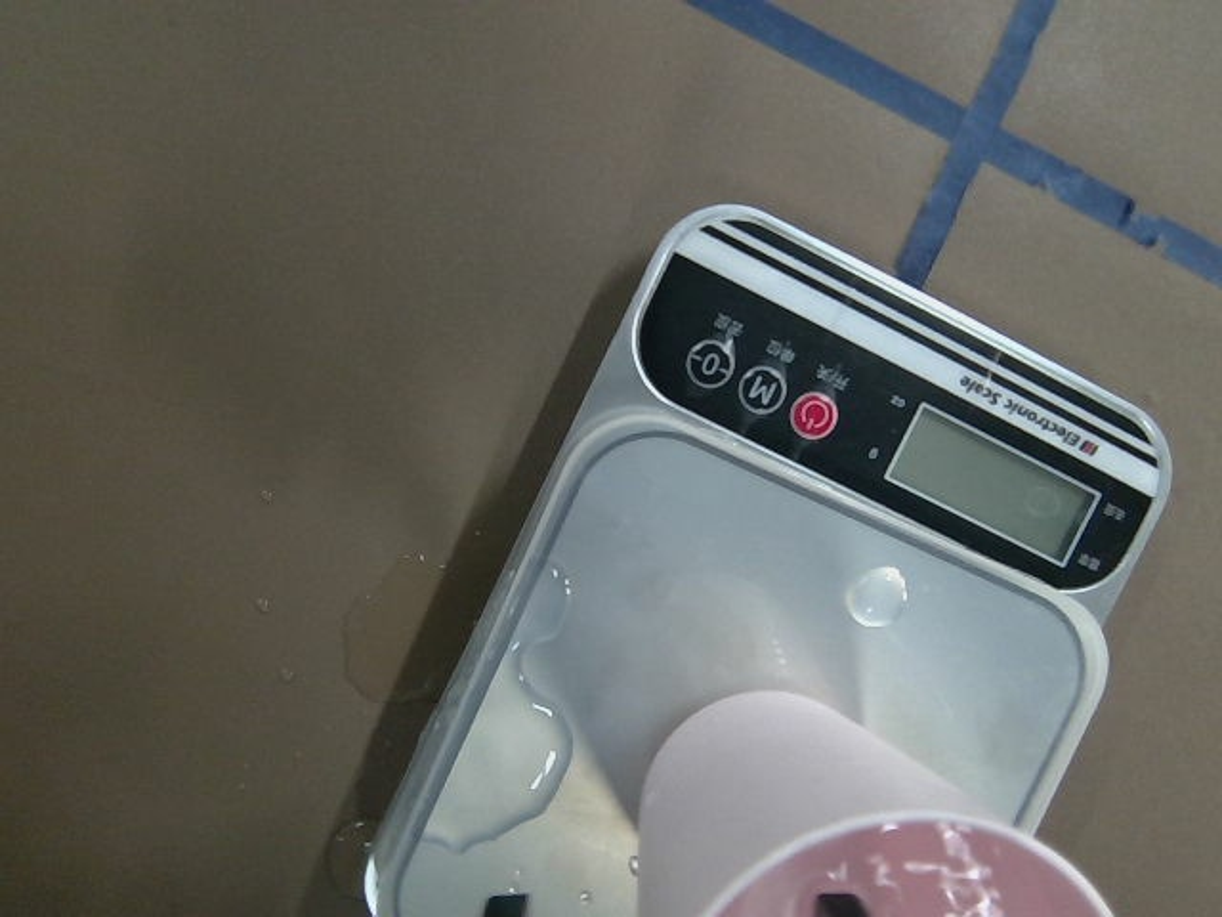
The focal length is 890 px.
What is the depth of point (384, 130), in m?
0.226
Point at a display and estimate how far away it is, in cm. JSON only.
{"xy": [948, 463], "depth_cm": 22.5}
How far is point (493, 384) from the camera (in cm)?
23.4
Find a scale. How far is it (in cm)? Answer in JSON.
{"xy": [825, 491], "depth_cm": 21.2}
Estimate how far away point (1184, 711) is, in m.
0.259
